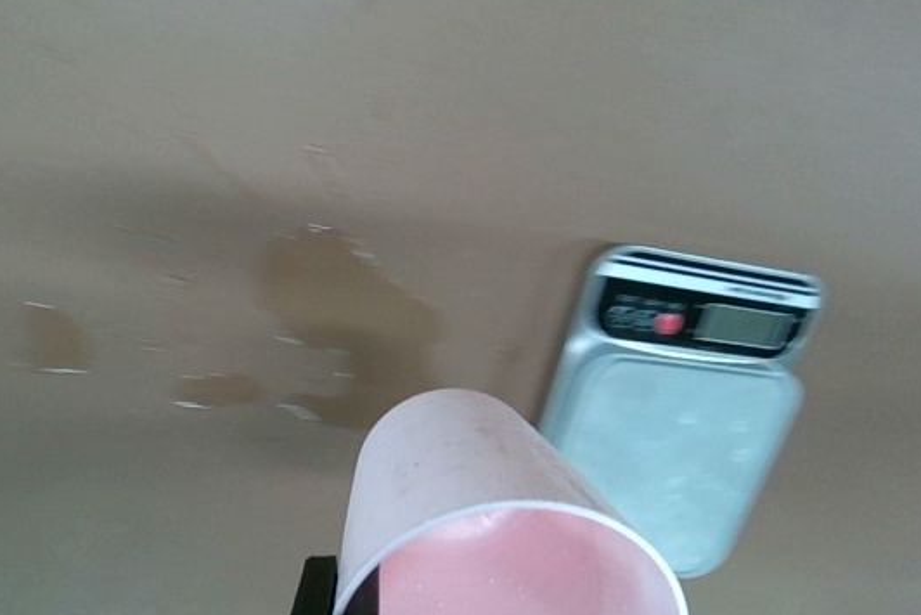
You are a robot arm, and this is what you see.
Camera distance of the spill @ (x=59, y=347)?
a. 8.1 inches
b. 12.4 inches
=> b. 12.4 inches
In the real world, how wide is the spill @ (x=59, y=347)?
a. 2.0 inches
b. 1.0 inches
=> b. 1.0 inches
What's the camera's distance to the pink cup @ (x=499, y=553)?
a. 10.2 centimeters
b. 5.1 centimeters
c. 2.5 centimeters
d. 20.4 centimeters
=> d. 20.4 centimeters
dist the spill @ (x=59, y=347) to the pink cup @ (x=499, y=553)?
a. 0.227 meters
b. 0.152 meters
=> a. 0.227 meters
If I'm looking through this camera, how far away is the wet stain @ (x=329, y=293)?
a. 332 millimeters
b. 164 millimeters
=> a. 332 millimeters
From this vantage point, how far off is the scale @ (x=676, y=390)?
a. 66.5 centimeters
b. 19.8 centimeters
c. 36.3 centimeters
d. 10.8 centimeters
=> c. 36.3 centimeters
